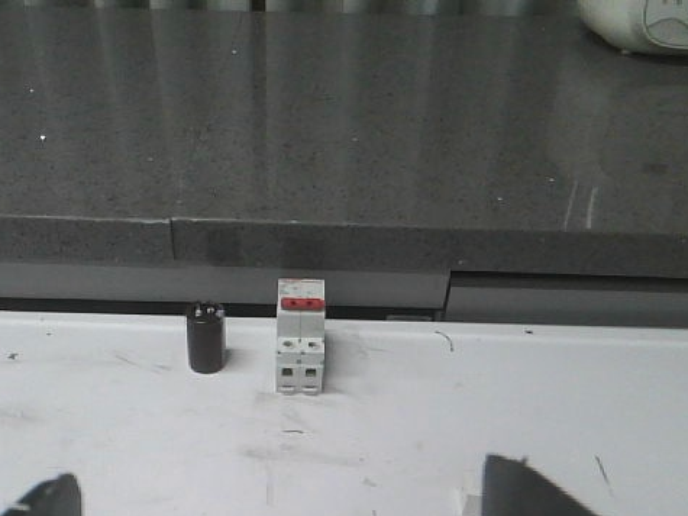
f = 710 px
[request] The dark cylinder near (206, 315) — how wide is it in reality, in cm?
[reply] 2.9 centimetres wide.
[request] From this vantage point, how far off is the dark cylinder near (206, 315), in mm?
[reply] Somewhere near 535 millimetres.
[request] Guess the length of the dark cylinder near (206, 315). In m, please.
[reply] It comes to about 0.057 metres.
